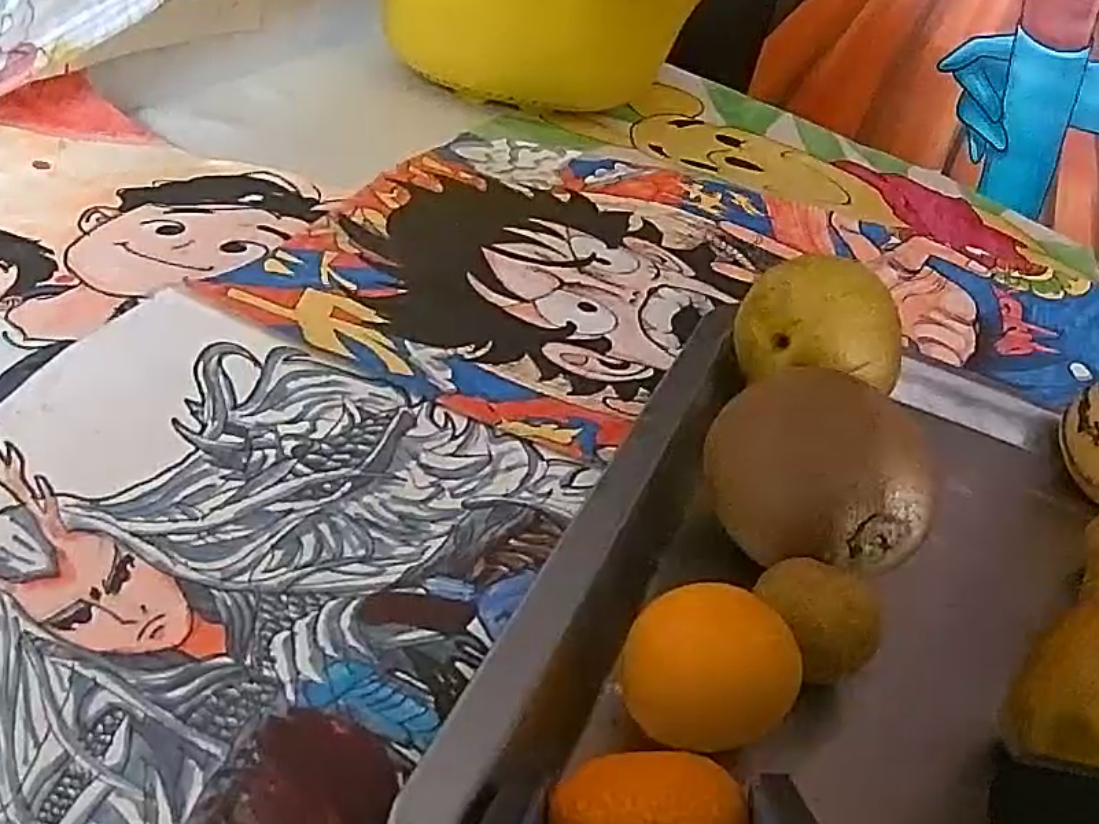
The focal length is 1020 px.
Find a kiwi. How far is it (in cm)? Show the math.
Pixel: (817, 470)
Edges: (704, 469), (932, 469)
Size in the image = 932 − 704 = 228 px
Real size ≈ 5.5 cm
Distance from the camera = focal length × real size ÷ size in the image = 1020 × 5.5 ÷ 228 = 24.6 cm
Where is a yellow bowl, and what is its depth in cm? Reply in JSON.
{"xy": [535, 29], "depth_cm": 47.2}
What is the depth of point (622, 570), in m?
0.223
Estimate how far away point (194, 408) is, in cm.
22.7
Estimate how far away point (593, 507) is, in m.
0.231
